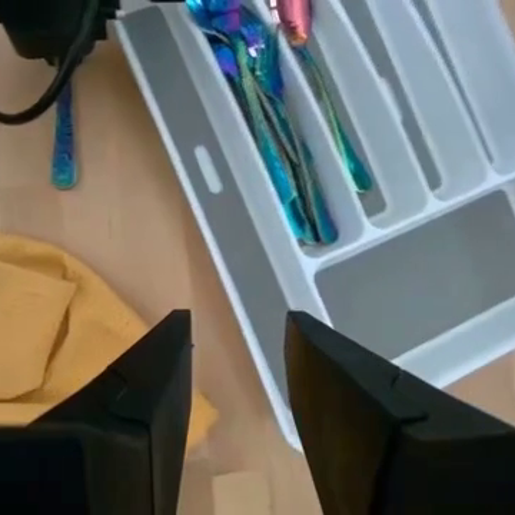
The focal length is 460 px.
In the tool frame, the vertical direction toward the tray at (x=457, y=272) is down.
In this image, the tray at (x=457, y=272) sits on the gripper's right.
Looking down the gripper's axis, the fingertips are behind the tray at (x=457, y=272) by 28 cm.
